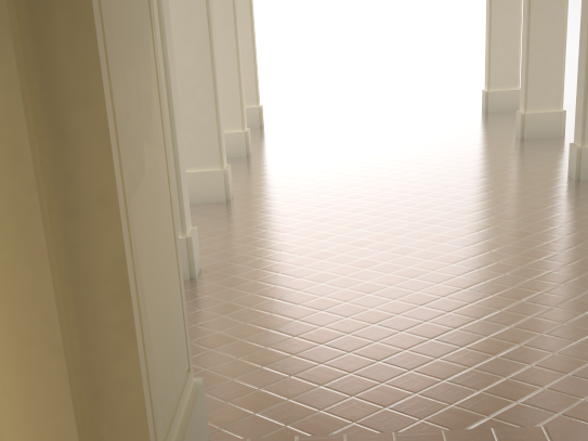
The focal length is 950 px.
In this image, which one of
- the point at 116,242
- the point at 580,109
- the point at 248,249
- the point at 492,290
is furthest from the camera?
the point at 580,109

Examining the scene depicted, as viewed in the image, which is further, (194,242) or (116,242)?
(194,242)

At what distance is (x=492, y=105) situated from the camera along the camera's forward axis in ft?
67.0

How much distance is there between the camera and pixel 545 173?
13581 mm

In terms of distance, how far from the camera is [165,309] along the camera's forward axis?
483cm

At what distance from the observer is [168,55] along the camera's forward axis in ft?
29.7

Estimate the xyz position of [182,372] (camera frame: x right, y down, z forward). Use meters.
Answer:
(-0.62, 0.83, 5.22)

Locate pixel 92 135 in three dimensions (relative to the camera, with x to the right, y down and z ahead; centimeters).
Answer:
(-81, -33, 392)

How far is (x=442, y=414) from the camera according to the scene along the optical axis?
594cm

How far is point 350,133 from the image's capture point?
1882cm

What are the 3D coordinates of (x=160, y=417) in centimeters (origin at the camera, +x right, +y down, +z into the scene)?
(-65, 94, 449)

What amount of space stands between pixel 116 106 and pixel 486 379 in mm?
3503

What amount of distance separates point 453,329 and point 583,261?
2.28 m

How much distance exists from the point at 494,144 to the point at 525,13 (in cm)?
212

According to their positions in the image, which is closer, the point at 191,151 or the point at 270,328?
the point at 270,328

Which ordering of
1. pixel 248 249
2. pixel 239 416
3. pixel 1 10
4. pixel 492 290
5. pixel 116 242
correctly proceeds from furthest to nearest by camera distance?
pixel 248 249 > pixel 492 290 > pixel 239 416 > pixel 116 242 > pixel 1 10

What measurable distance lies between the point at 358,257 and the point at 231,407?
3.87 meters

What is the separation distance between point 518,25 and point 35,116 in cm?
1745

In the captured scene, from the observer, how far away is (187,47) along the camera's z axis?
41.9 feet

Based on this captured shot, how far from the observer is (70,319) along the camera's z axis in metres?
4.09

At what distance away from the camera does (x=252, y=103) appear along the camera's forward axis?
20.6 meters

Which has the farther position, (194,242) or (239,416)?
(194,242)

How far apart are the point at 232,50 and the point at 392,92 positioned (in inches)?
392
